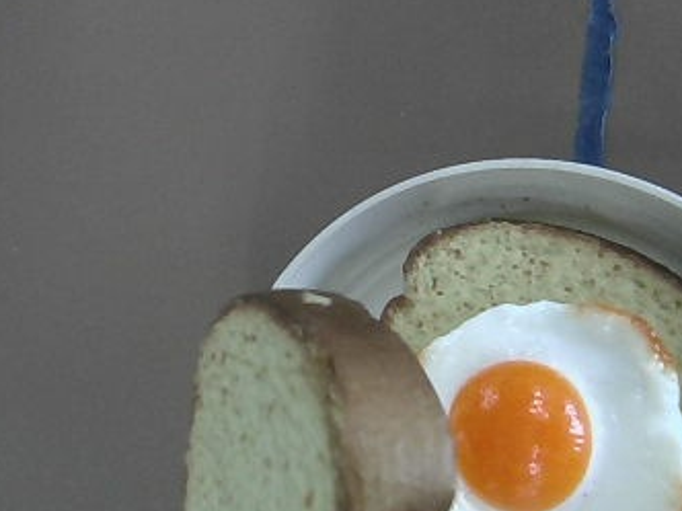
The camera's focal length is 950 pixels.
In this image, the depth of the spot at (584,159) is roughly 31.3cm.
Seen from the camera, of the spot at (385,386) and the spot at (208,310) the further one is the spot at (208,310).
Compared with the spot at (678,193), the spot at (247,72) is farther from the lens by 7.1cm.
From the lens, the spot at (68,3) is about 41.0cm away.
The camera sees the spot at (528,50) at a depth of 32.3cm.
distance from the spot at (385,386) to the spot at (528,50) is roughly 20.4cm
